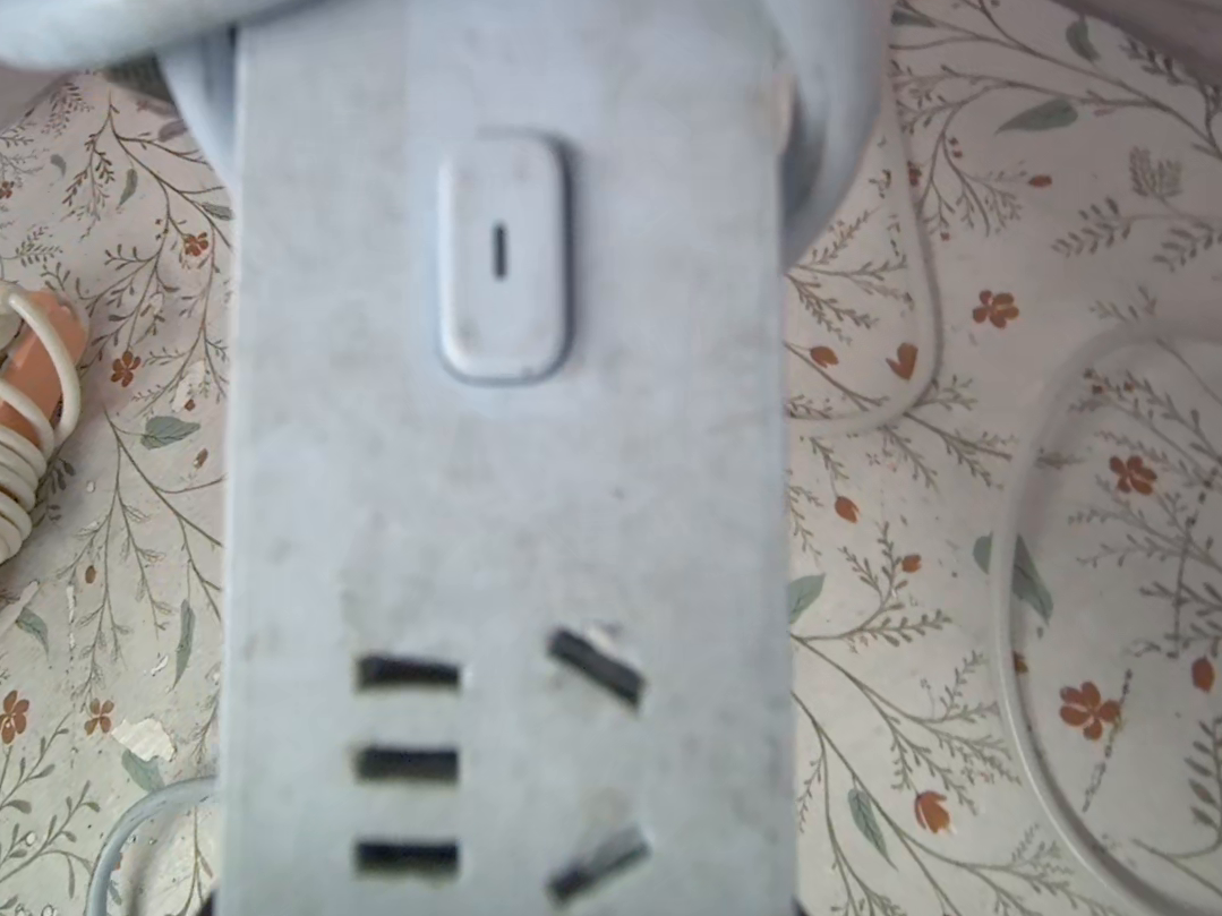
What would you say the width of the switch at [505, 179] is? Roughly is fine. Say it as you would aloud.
one centimetre
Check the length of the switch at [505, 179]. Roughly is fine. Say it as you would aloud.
two centimetres
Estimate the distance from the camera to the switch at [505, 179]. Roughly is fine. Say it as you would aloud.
six centimetres
